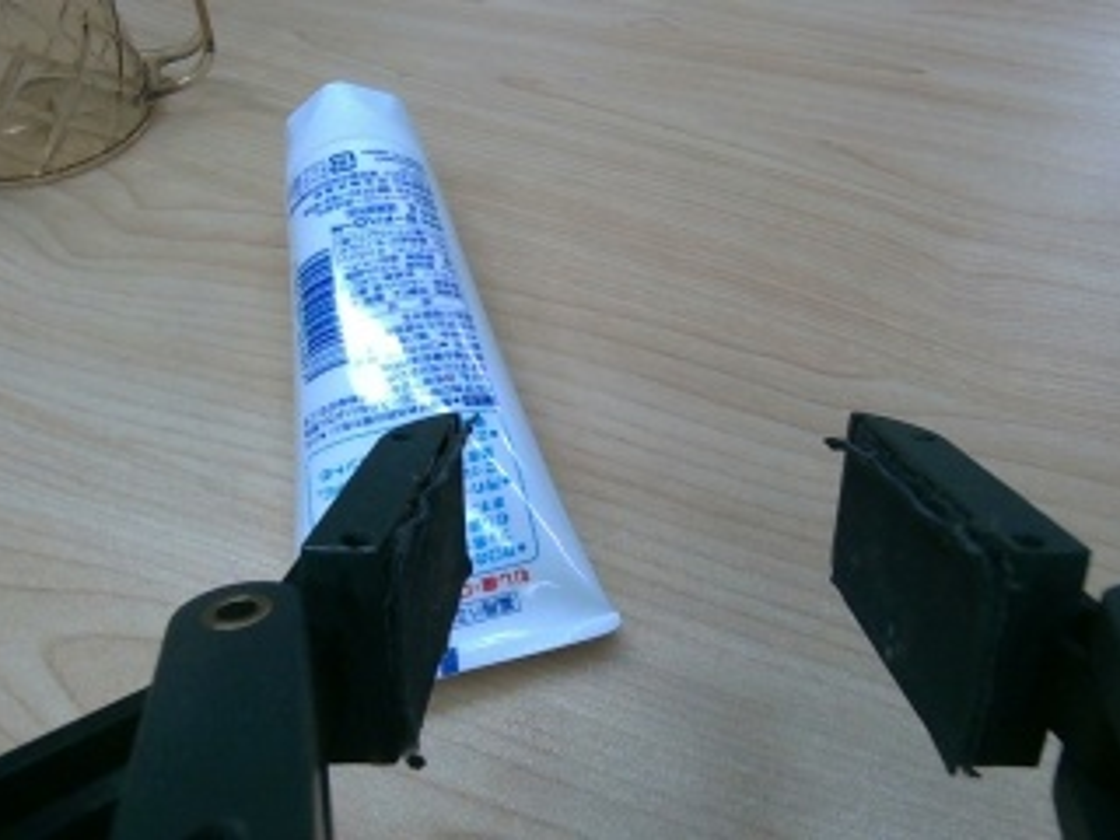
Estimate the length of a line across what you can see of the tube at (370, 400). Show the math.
True size ≈ 4.5 cm
Edge pixels: (298, 431), (498, 346)
Apparent size = √((498 - 298)² + (431 - 346)²) = 217 px
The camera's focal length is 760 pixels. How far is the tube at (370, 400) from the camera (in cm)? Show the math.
Distance = focal length · true size / apparent size = 760 · 4.5 / 217 = 15.8 cm
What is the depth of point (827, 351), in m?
0.193
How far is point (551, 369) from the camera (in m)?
0.191
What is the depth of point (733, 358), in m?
0.192
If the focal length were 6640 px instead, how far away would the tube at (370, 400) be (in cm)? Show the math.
Distance = focal length · true size / apparent size = 6640 · 4.5 / 217 = 137.7 cm
